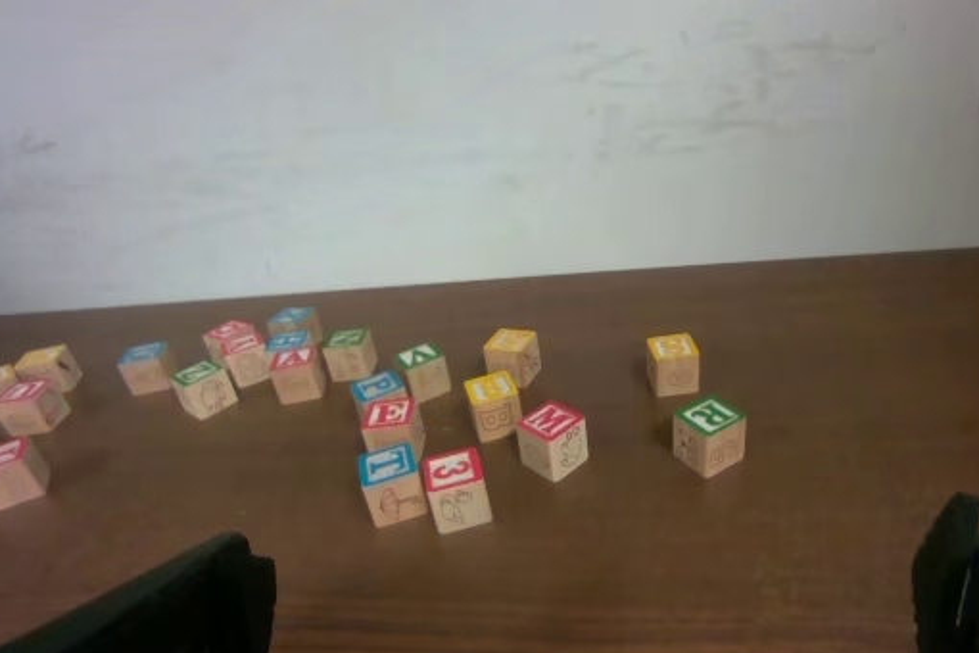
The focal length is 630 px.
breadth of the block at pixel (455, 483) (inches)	1
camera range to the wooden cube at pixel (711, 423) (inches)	14
